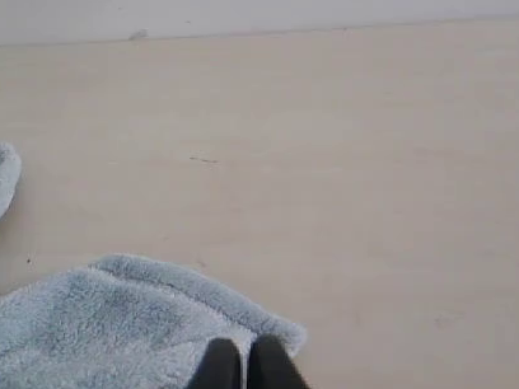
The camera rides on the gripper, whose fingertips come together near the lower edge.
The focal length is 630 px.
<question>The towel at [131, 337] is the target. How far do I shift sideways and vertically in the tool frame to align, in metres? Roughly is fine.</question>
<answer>0.06 left, 0.10 down</answer>
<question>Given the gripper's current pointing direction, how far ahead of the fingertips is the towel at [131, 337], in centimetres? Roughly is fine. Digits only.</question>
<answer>18</answer>
